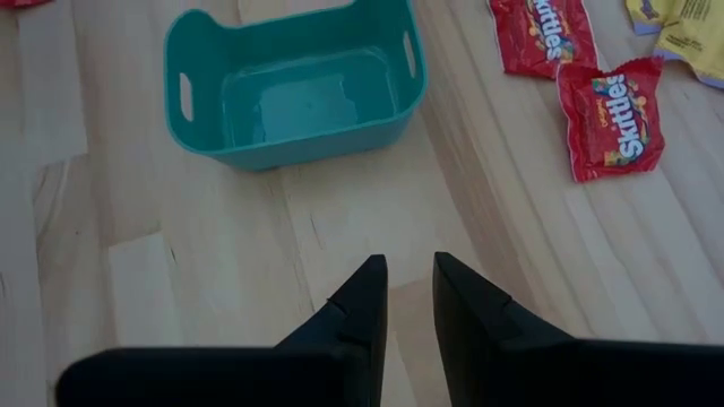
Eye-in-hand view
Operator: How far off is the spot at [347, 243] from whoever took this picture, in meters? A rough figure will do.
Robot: roughly 0.25 m
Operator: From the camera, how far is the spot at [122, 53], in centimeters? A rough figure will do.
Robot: roughly 30 cm
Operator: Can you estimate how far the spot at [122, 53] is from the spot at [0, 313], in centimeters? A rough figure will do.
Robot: roughly 21 cm
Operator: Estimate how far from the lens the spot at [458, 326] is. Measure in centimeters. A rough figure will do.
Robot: roughly 8 cm
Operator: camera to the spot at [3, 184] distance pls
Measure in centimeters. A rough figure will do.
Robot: roughly 28 cm
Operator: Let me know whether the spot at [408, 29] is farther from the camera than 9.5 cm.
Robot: yes
